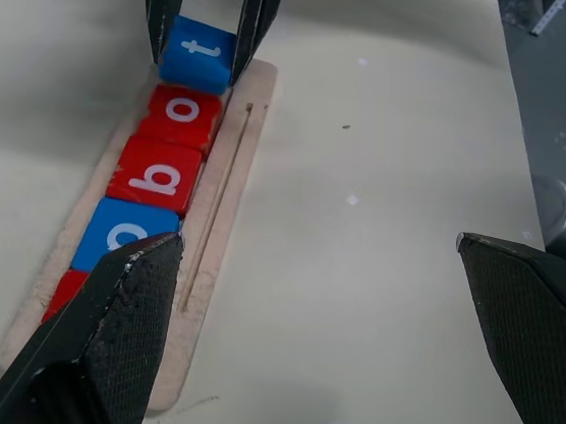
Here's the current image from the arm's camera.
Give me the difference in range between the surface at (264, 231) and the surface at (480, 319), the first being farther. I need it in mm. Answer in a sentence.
Along the optical axis, the surface at (264, 231) is offset behind the surface at (480, 319) by 76 mm.
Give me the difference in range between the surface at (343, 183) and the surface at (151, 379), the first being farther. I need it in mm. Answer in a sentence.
Along the optical axis, the surface at (343, 183) is offset behind the surface at (151, 379) by 107 mm.
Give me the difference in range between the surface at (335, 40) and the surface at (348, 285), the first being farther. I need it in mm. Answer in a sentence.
Along the optical axis, the surface at (335, 40) is offset behind the surface at (348, 285) by 72 mm.
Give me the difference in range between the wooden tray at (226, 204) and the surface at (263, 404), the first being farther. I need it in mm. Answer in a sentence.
Along the optical axis, the wooden tray at (226, 204) is offset behind the surface at (263, 404) by 33 mm.
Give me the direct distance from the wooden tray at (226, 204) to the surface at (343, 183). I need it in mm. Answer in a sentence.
As the crow flies, the wooden tray at (226, 204) to the surface at (343, 183) is 55 mm.
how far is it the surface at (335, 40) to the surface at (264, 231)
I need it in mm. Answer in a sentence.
Measured point to point, the surface at (335, 40) and the surface at (264, 231) are 132 mm apart.
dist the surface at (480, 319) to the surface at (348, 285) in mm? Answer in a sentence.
Measured point to point, the surface at (480, 319) and the surface at (348, 285) are 73 mm apart.
